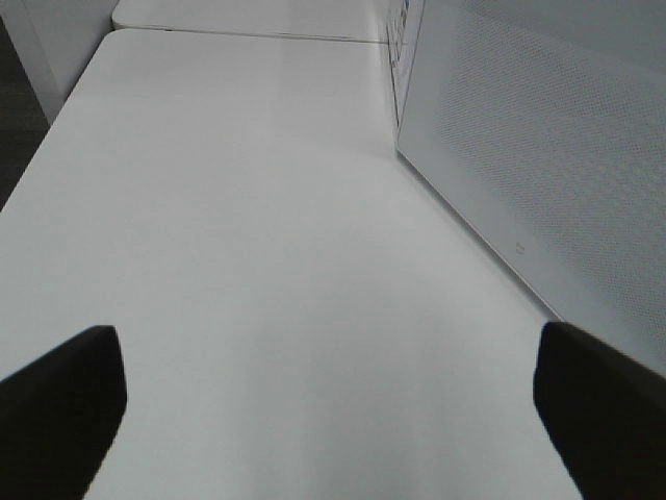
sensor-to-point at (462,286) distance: 41.4 centimeters
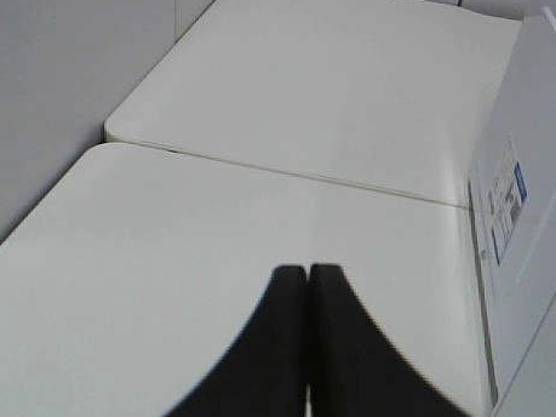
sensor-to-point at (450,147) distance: 66.6 centimeters
